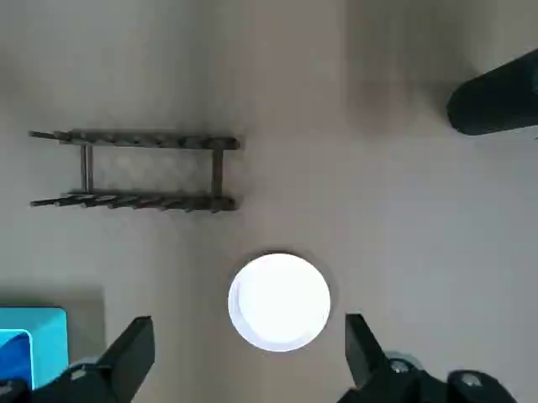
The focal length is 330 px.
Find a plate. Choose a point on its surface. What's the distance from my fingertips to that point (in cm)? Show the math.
Where the fingertips would meet: pixel (252, 316), depth: about 15.6 cm
Plate: pixel (278, 301), depth: about 60.4 cm
Ahead = object depth - fingertip depth = 60.4 - 15.6 = 44.8 cm
Right of the fingertips: about 2.4 cm
Down from the fingertips: about 12.9 cm
Straight-line distance = sqrt(ahead^2 + right^2 + down^2) = sqrt(44.8^2 + 2.4^2 + 12.9^2) = 46.7 cm
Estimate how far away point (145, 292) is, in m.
0.606
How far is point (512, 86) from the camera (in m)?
0.411
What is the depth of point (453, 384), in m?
0.089
